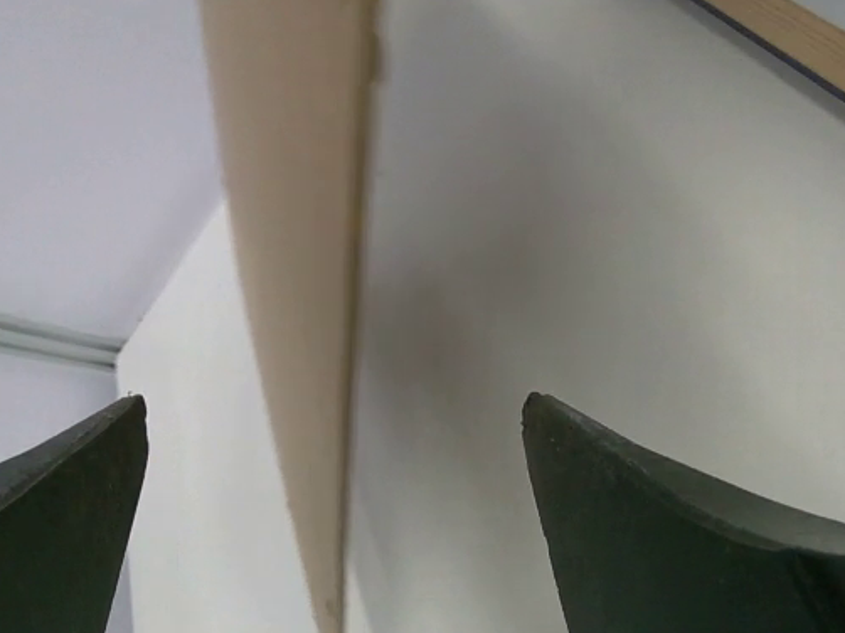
<question>gripper has to go left to reach the brown backing board located at column 830, row 54? Answer in JSON.</question>
<answer>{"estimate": false}</answer>
